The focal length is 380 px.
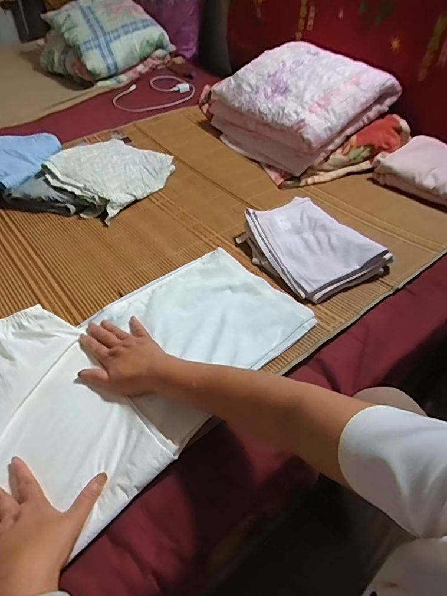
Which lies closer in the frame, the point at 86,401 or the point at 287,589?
the point at 86,401

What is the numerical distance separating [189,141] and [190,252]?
1.713 feet

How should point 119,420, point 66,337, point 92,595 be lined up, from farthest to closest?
point 66,337 > point 119,420 > point 92,595

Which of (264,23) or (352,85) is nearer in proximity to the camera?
(352,85)

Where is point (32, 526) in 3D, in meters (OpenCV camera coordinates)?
(-0.201, 0.239, 0.397)

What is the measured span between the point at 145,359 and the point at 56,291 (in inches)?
11.10

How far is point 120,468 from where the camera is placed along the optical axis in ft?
1.552

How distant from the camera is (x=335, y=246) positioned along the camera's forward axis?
74.7 cm

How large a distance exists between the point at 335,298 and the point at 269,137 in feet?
1.941

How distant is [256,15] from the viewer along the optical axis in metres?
1.339

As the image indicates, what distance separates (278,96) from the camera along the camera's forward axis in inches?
41.24

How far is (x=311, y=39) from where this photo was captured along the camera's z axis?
122.7 centimetres

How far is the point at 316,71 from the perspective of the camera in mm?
1051

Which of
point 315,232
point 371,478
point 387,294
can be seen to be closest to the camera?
point 371,478

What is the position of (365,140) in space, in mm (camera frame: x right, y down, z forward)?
(394, -435, 1046)

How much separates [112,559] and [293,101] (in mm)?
1068

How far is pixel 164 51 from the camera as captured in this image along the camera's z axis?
4.927ft

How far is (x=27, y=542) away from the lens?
374mm

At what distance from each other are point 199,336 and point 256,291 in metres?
0.151

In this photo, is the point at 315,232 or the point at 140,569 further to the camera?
the point at 315,232

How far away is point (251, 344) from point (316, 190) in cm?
54.0

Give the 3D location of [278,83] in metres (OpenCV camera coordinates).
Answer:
(0.156, -0.606, 1.070)

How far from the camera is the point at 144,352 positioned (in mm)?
556
